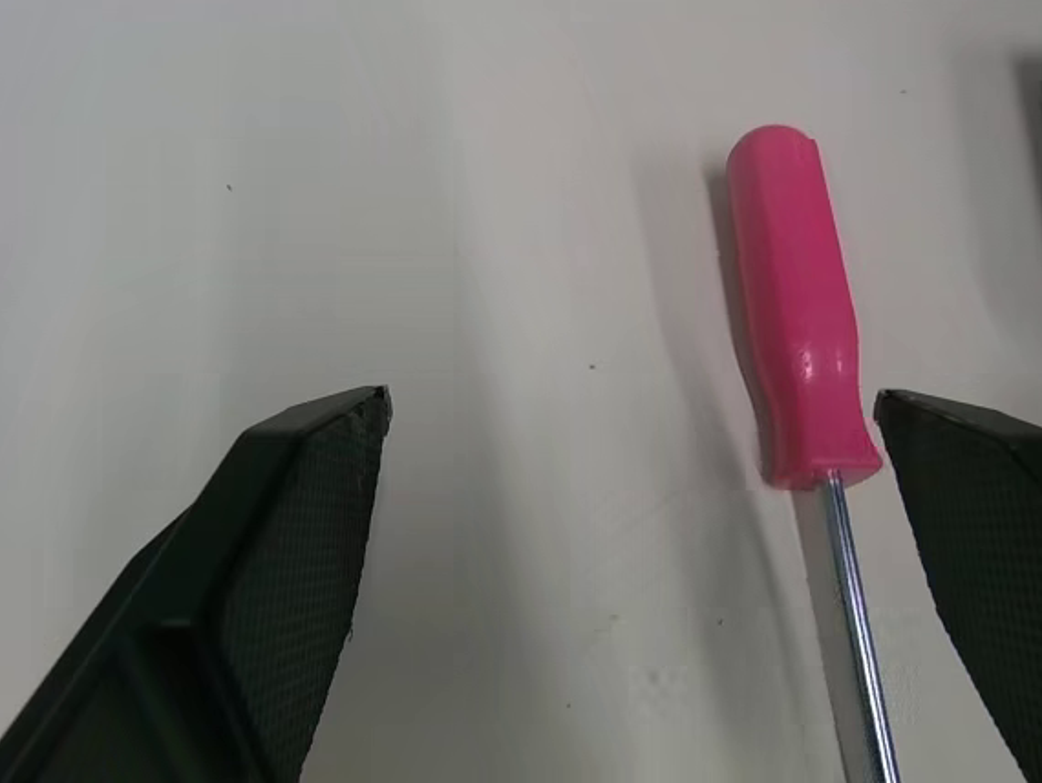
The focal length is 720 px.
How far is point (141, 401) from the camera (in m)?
0.127
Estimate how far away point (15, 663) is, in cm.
10.5
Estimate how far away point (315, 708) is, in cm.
7.3
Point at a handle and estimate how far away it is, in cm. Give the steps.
Location: (803, 333)
Endpoints: (748, 313), (849, 298)
Size in the image = sqrt((849 - 748)^2 + (313 - 298)^2) = 102 px
Real size: about 2.1 cm
Depth = focal length * real size / size in the image = 720 * 2.1 / 102 = 14.8 cm
